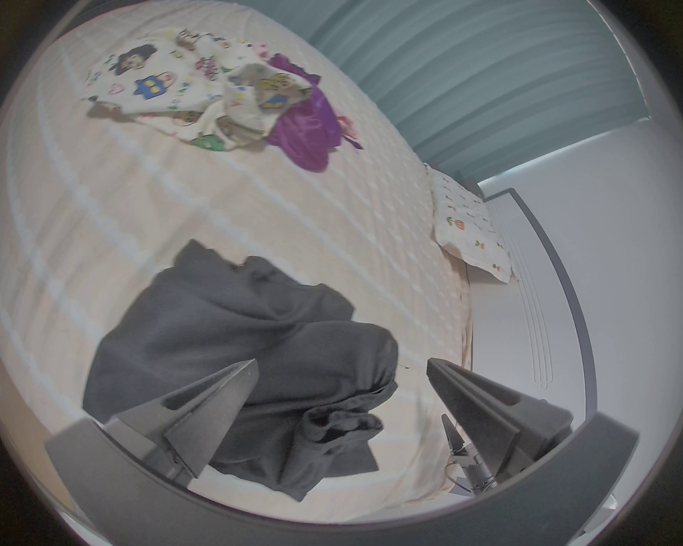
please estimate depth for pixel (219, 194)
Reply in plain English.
Pixel (219, 194) has a depth from the camera of 6.7 inches.
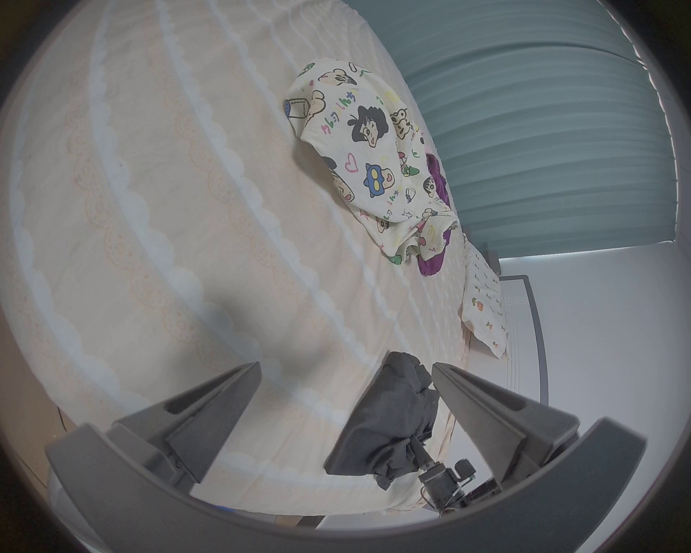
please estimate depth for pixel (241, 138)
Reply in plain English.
Pixel (241, 138) has a depth from the camera of 4.7 inches.
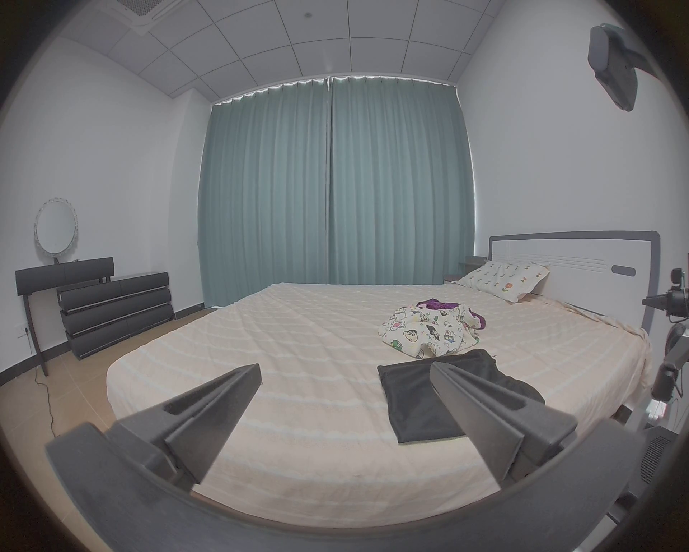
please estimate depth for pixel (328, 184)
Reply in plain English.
Pixel (328, 184) has a depth from the camera of 71.2 inches.
